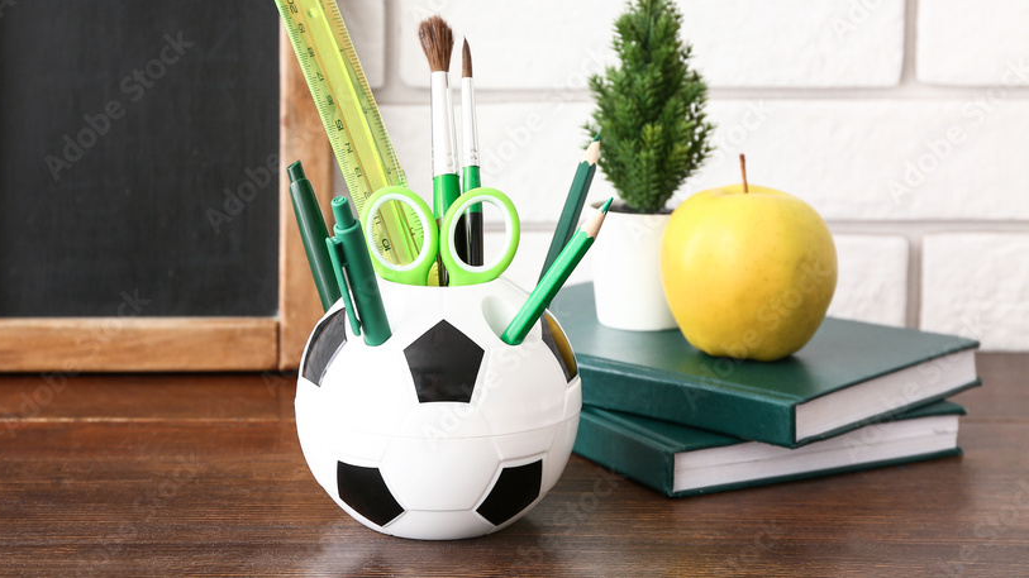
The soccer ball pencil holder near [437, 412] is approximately 10.9 cm in width.
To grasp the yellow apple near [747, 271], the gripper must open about 8.2 cm.
